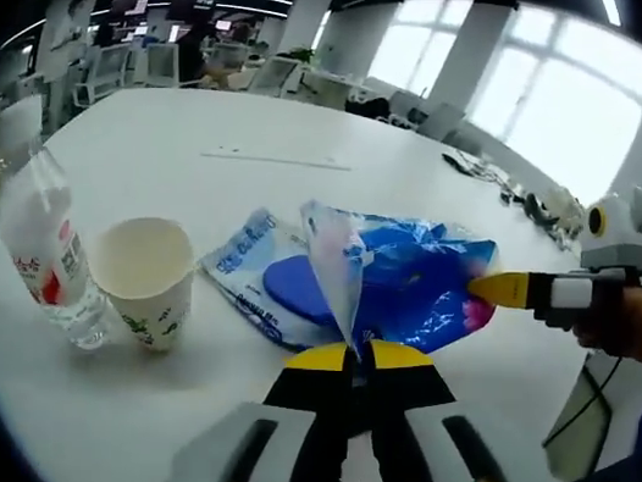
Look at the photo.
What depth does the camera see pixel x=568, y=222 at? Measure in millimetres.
Its depth is about 887 millimetres.

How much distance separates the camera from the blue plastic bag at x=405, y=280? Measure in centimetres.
Around 14.3 centimetres.

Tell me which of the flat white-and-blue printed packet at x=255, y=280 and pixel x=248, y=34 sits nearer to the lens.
The flat white-and-blue printed packet at x=255, y=280 is in front.

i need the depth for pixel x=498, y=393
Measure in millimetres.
Looks like 196 millimetres.

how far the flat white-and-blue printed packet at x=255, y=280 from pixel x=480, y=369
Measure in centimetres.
Around 25.7 centimetres.

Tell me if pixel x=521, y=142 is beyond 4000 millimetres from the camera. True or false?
False.

